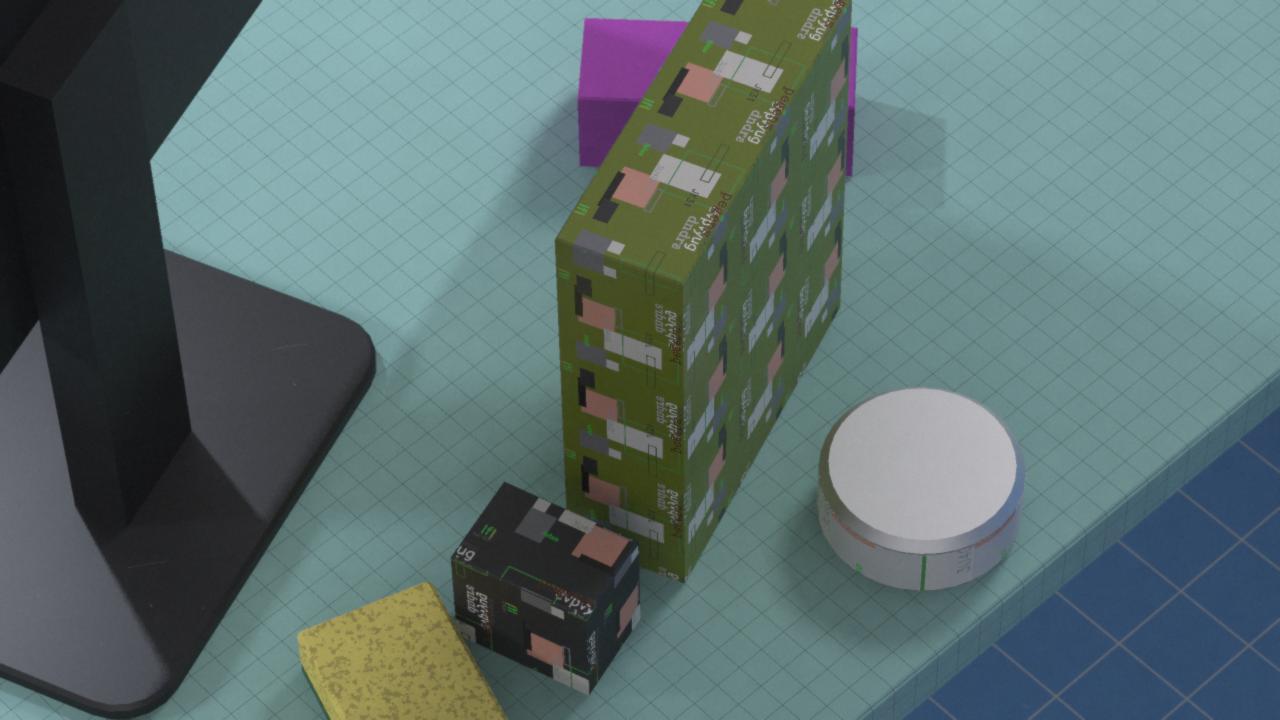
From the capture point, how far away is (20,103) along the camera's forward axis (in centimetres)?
163.5

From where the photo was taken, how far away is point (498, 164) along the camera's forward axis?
1968 mm

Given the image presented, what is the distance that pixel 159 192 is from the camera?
6.432 feet

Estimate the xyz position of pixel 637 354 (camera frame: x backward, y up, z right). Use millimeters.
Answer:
(-1720, 2, -1)

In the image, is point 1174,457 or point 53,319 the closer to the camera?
point 53,319

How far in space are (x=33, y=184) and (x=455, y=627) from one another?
0.849 ft

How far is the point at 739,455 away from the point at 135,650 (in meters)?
0.261

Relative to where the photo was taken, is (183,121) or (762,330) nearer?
(762,330)

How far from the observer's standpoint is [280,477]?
1853 millimetres

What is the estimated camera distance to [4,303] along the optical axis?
1.713m

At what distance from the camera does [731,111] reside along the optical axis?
5.654 feet

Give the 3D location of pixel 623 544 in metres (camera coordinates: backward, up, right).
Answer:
(-1.773, -0.074, -0.007)

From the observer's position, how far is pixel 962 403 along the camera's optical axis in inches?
72.48

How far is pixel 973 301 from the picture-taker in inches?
75.52

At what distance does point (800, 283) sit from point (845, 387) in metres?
0.072

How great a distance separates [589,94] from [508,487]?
0.219 m
